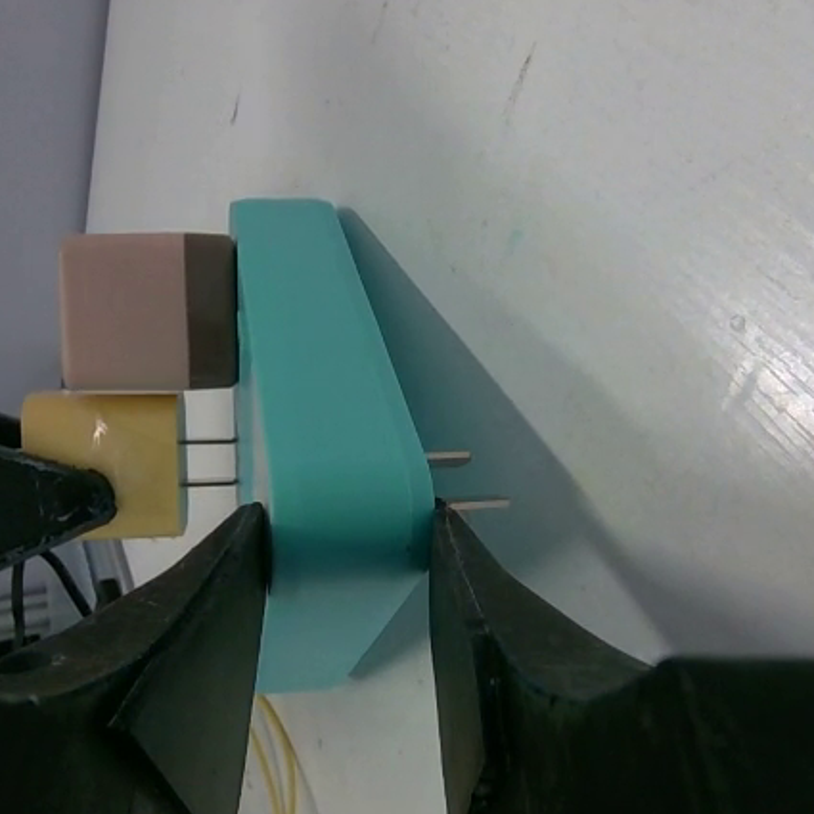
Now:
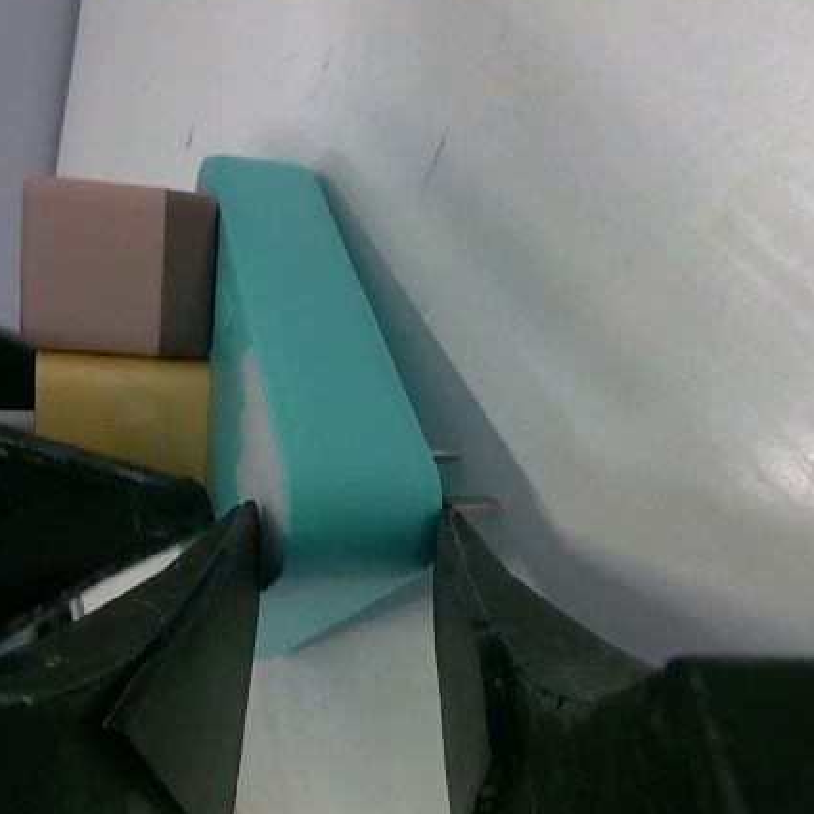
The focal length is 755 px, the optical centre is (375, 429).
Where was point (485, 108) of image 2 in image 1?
[582, 6]
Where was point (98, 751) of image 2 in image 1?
on the gripper
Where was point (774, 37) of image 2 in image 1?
out of view
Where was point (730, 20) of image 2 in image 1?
out of view
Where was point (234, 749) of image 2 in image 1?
on the gripper
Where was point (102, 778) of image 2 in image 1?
on the gripper
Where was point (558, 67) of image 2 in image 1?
out of view
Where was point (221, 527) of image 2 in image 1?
on the gripper
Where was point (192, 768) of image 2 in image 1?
on the gripper
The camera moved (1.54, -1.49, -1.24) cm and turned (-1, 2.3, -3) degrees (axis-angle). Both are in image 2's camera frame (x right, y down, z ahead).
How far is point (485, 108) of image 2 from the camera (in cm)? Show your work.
Match in image 1: (582, 6)
Lens distortion: small
Without the rotation = (582, 6) rotated by (1, -2.3, 3) degrees = (574, 4)
Disparity in y = 4 − 108 = -104 px
Pixels from centre = 4 − 429 = -425 px
Depth = (focal length × move down − pixels from centre × move ahead) / disparity = (755 × (-1.49) − (-425) × (-1.24)) / (-104) = (-1124.95 − 527) / (-104) = -1651.95 / (-104) = 15.9 cm
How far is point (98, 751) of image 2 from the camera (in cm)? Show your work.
Match in image 1: it moves with the camera, so can't triangulate
Depth by eye ≈ 6.2 cm
